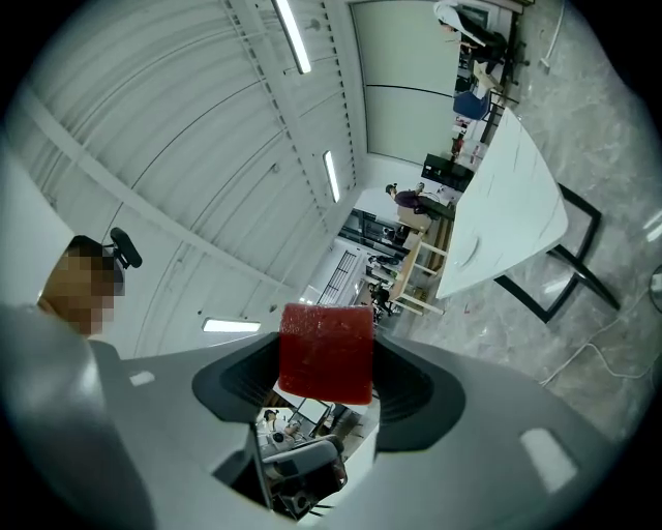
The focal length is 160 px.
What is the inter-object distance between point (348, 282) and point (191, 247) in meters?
5.26

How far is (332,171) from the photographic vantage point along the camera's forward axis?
2.80 metres

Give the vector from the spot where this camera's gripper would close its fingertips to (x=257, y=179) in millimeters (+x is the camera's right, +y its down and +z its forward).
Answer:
(-1003, -1218, 1841)

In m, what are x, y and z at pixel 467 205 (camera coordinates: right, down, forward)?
(0.844, -0.347, 0.743)

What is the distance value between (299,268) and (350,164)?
331.7 cm

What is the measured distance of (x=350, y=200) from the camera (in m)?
4.87

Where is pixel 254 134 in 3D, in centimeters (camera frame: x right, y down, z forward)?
(-94.5, -164.2, 156.5)

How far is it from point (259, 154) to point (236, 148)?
13.91 inches

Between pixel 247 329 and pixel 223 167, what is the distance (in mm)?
2637

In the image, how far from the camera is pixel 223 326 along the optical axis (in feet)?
6.72

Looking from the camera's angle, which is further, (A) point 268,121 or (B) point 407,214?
(B) point 407,214

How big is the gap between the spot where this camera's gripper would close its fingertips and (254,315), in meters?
3.55

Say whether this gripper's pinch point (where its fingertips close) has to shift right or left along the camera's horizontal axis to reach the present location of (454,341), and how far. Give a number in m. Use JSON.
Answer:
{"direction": "right", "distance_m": 1.506}

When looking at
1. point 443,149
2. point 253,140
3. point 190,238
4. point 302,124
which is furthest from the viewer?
point 443,149

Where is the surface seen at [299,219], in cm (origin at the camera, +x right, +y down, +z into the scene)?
(-62.0, -89.2, 321.3)

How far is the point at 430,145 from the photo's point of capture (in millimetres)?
2849

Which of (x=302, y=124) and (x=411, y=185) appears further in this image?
(x=411, y=185)

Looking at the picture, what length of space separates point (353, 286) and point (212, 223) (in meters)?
5.28

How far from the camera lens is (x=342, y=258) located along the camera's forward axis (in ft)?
20.72

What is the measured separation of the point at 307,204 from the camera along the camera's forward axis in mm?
3241

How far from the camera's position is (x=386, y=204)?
533.4 centimetres

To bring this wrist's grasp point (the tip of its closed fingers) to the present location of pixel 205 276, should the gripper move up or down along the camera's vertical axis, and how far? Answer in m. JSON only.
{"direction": "down", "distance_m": 0.149}

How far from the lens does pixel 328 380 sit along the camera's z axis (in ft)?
0.27

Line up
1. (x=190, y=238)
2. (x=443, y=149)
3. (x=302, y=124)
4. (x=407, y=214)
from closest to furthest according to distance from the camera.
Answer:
(x=190, y=238), (x=302, y=124), (x=443, y=149), (x=407, y=214)

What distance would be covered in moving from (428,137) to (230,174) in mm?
4136

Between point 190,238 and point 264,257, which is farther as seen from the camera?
point 264,257

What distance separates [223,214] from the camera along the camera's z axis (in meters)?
1.75
